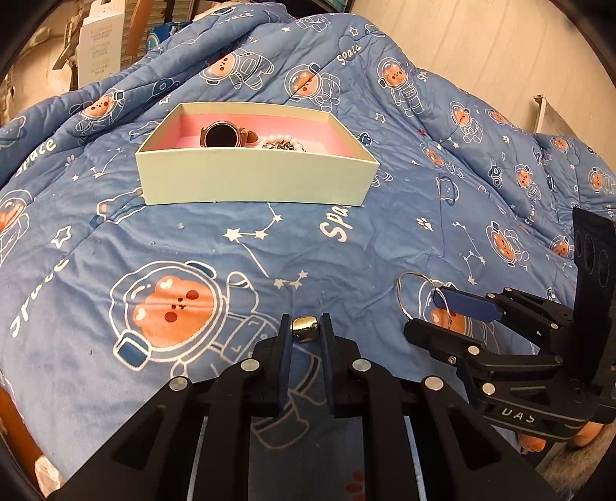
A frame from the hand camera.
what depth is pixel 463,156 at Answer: about 415 mm
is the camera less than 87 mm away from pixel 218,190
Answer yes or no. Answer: no
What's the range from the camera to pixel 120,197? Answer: about 152 mm
